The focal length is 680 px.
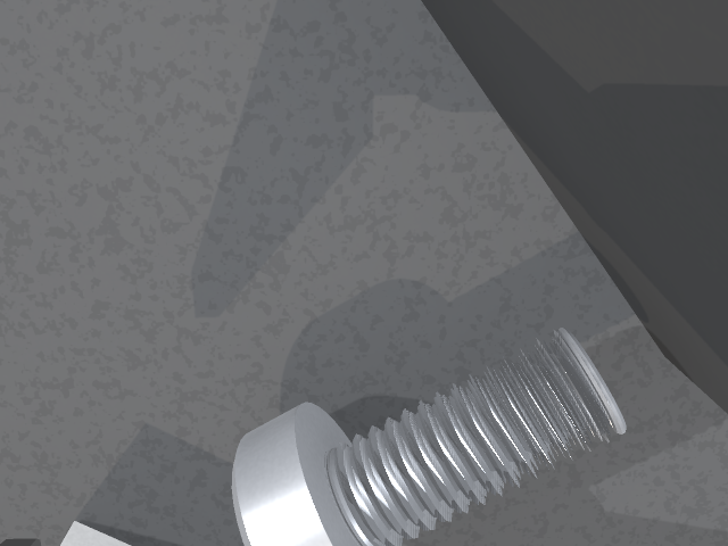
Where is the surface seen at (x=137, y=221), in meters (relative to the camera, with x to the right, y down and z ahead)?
(-0.040, -0.009, 0.119)

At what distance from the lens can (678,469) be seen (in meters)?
0.139

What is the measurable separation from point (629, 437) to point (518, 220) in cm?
5.2

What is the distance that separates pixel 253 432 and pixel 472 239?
5.2 centimetres

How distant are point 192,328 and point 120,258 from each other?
0.018m

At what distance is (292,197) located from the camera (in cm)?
11.9

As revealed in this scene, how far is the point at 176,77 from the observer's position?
0.369ft

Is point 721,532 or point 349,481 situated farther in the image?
point 721,532

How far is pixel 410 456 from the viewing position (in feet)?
0.355

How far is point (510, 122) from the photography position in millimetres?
110

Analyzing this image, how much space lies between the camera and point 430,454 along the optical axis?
107 mm

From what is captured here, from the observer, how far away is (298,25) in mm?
111

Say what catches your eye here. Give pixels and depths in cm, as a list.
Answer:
- bolt (415, 455): 10.8 cm

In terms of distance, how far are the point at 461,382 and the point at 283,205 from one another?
0.159 ft

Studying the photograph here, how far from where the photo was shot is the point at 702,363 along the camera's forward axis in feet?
0.327

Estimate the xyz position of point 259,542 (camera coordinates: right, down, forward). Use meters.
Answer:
(-0.015, 0.040, 0.100)

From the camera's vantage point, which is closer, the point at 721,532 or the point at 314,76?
the point at 314,76
